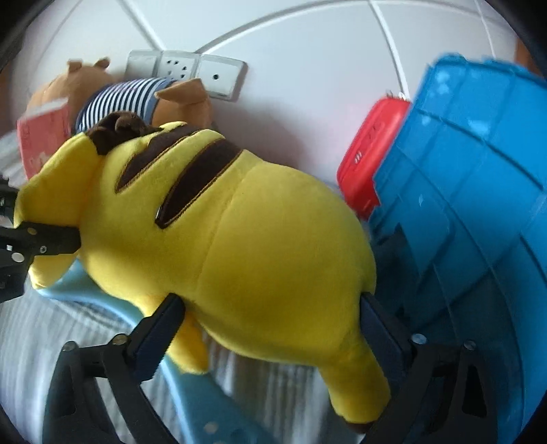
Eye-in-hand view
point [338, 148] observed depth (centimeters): 40
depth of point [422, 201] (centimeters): 13
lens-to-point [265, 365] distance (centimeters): 15
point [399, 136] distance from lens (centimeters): 19
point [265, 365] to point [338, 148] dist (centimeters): 41
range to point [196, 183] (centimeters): 9
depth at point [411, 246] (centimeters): 13
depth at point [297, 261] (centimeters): 9
